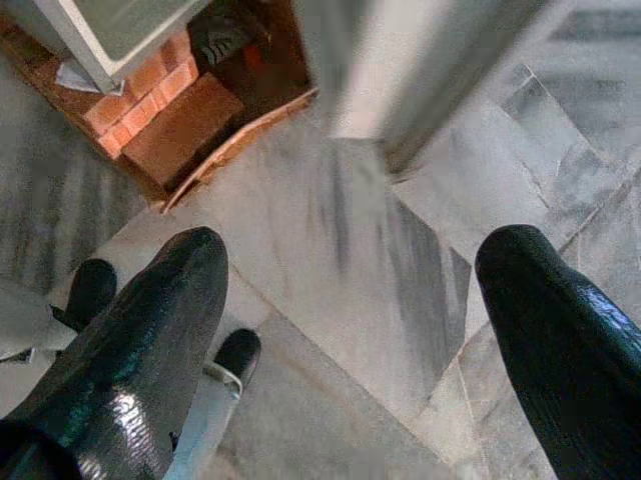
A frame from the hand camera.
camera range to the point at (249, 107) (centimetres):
74.6
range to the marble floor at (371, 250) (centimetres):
74.6
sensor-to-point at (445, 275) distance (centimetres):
75.7
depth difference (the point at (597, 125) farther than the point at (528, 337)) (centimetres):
80.0
